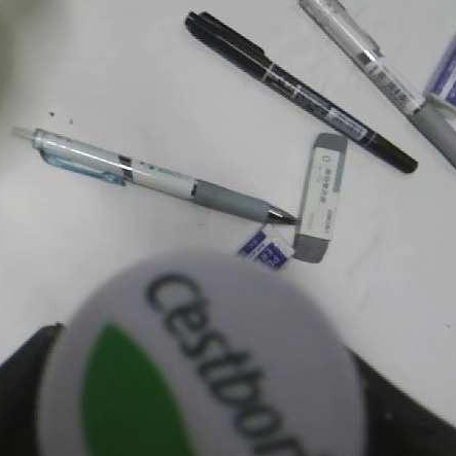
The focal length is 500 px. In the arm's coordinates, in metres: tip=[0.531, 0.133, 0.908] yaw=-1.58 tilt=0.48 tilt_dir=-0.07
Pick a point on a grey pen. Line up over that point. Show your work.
Grey pen: pixel (65, 153)
Going straight down, the gripper lands at: (169, 328)
Offset right in the picture ≈ -0.053 m
Offset up in the picture ≈ 0.086 m
Picture right, in the arm's axes = (cos(yaw), sin(yaw)) = (cos(-1.58), sin(-1.58)) = (-0.009, -1.000)
Picture up, in the arm's axes = (-sin(yaw), cos(yaw)) = (1.000, -0.009)
Move = offset right × picture right + offset up × picture up = -0.053 × (-0.009, -1.000) + 0.086 × (1.000, -0.009) = (0.086, 0.052) m
Target = tip + move = (0.531, 0.133) + (0.086, 0.052) = (0.617, 0.185) m
Distance to move = √(0.086² + 0.052²) = 0.100 m
Lined up before the move (within 0.02 m)? 0.100 ≥ 0.02, so no
